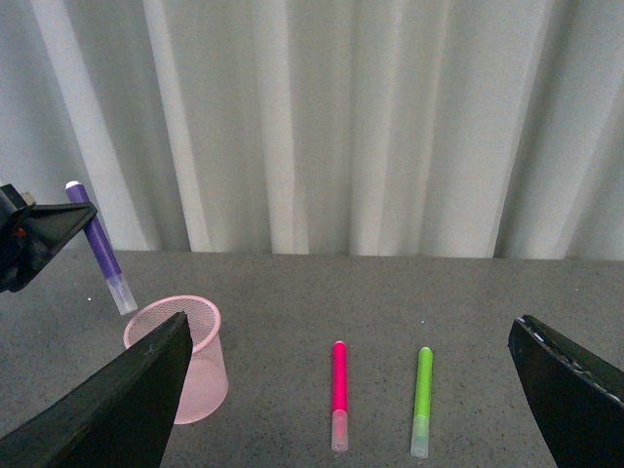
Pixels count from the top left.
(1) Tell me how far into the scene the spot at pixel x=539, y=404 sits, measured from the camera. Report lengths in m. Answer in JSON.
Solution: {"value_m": 0.087}
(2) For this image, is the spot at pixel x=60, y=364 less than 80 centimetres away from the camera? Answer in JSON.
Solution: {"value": true}
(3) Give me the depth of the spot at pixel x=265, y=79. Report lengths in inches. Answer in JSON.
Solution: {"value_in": 21.1}
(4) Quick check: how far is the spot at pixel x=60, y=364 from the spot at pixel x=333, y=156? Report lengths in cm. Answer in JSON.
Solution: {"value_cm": 47.3}
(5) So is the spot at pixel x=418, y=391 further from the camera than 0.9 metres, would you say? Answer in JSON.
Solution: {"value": false}
